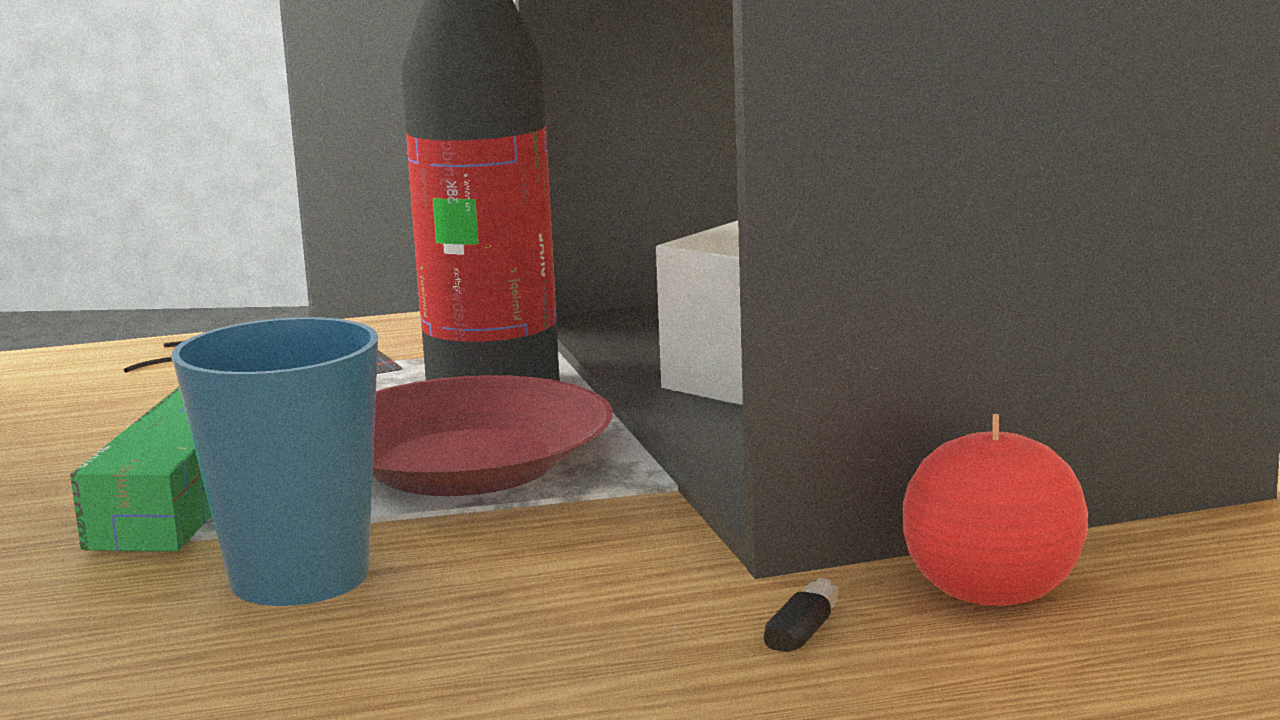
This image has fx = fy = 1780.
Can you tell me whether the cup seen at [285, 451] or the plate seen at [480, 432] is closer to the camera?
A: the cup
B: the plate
A

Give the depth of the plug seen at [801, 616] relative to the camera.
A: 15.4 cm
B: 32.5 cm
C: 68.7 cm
C

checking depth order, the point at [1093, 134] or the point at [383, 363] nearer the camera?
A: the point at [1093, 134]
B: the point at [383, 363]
A

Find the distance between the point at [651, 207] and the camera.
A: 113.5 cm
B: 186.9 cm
A

